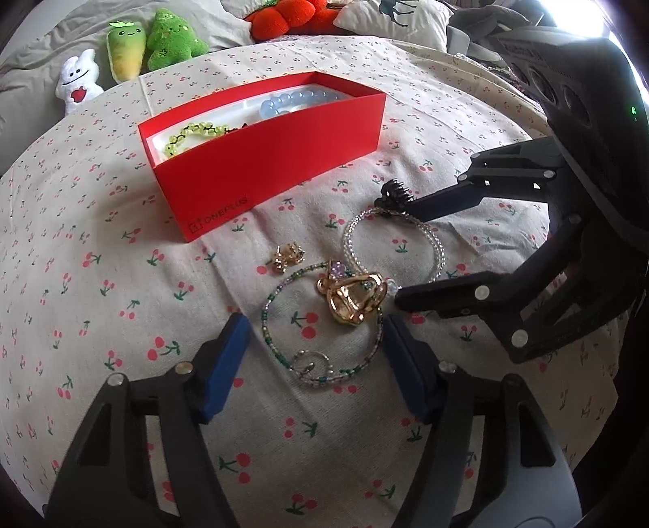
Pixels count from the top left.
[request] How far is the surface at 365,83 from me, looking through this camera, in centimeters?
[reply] 32.4 cm
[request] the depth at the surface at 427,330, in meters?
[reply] 0.112 m
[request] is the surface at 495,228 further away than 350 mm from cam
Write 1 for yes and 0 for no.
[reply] 0
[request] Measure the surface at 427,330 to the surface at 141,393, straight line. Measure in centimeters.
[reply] 12.7 cm
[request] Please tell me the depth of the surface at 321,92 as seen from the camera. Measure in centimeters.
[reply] 19.1 cm
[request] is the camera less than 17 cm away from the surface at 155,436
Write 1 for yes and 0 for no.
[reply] 1
